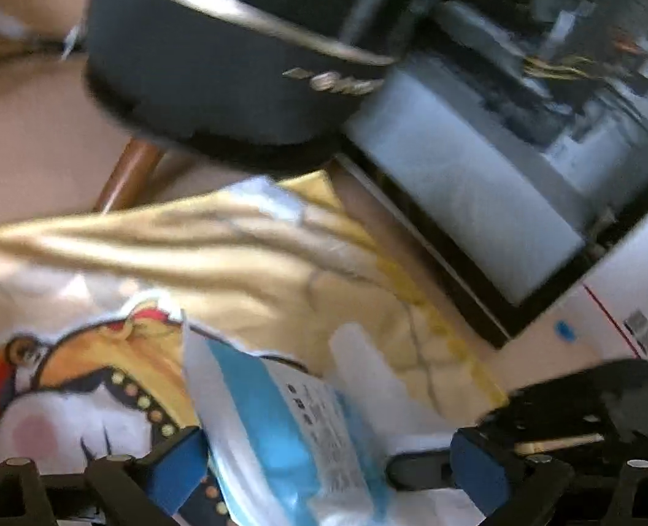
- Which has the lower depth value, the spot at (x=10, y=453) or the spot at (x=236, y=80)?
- The spot at (x=10, y=453).
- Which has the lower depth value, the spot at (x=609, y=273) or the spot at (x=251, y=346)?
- The spot at (x=251, y=346).
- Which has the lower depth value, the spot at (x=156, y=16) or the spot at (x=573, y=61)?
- The spot at (x=156, y=16).
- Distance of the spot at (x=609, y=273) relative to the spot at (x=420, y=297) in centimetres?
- About 28.9 cm.
